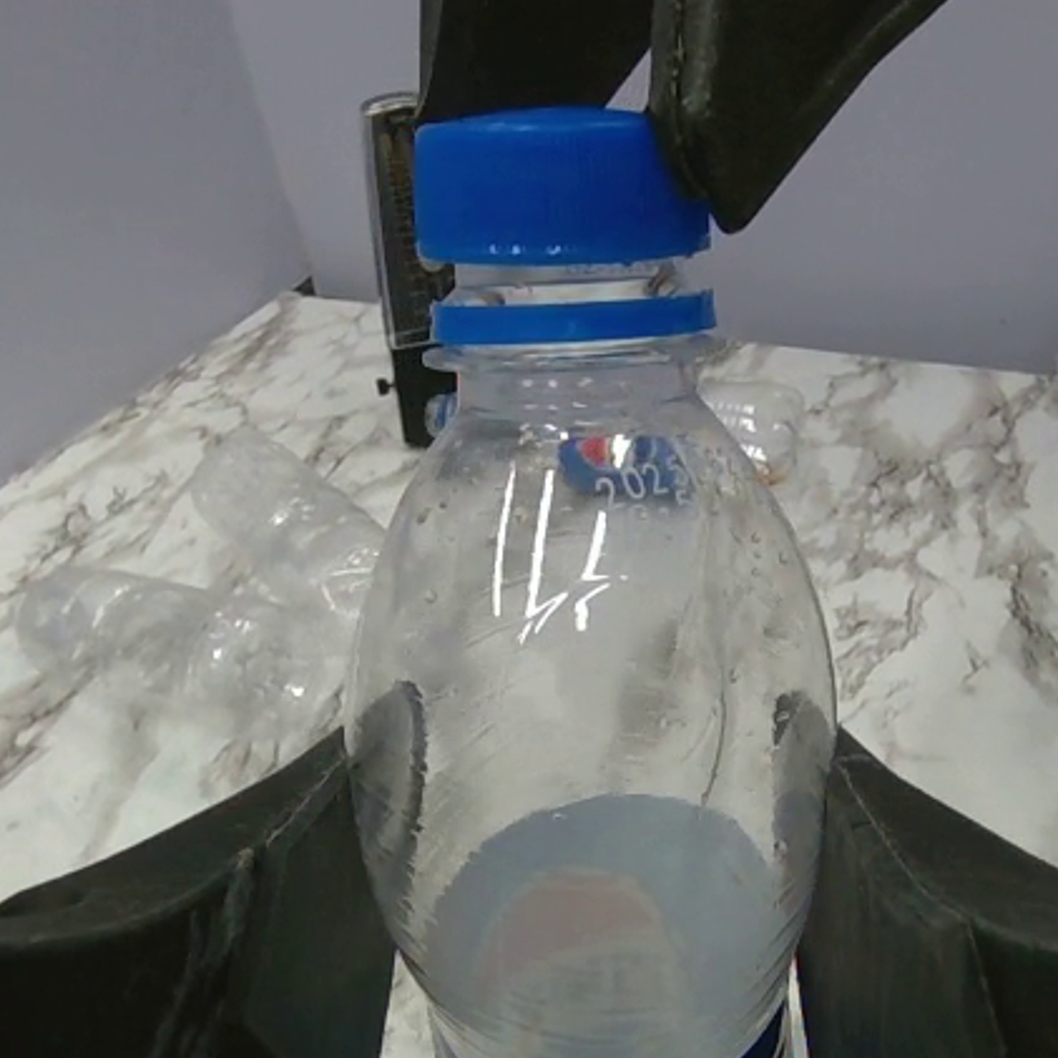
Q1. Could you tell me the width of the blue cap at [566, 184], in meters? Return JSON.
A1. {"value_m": 0.014}

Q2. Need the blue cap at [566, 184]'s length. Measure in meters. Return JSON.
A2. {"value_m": 0.025}

